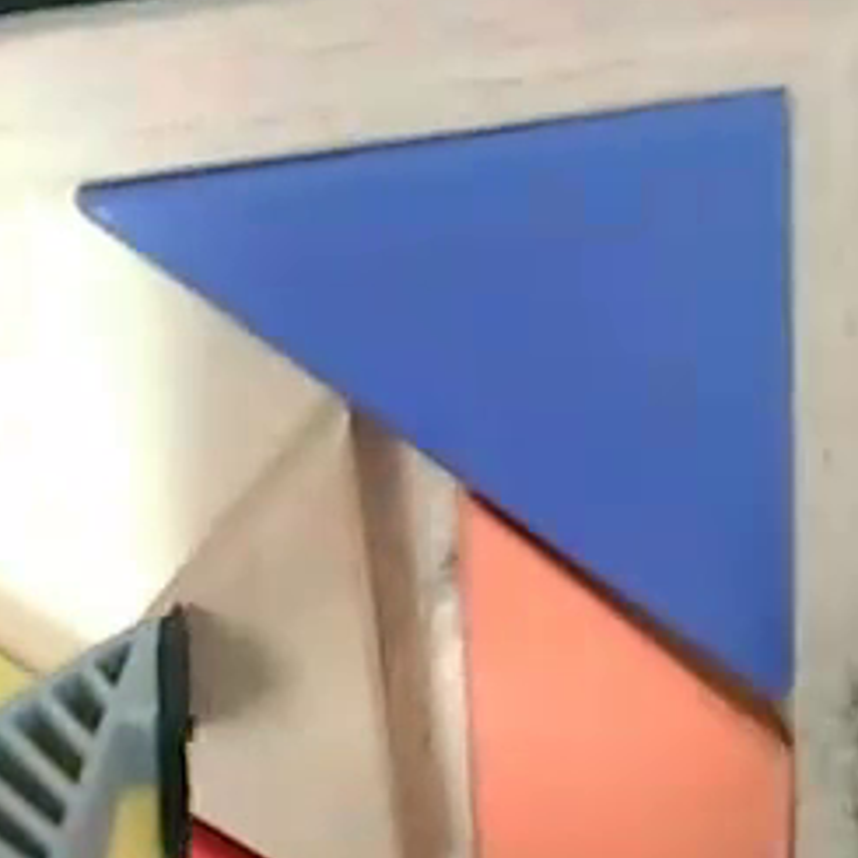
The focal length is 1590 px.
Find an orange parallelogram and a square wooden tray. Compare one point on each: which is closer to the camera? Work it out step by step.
Orange parallelogram: pixel (621, 835), depth ≈ 12.9 cm
Square wooden tray: pixel (61, 64), depth ≈ 10.7 cm
Comparison: 10.7 < 12.9
Answer: square wooden tray
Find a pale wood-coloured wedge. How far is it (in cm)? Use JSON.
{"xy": [292, 660], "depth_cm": 12.5}
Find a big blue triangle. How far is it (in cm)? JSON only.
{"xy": [534, 295], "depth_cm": 11.2}
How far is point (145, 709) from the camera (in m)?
0.111
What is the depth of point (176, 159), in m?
0.110
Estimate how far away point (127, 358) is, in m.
0.118
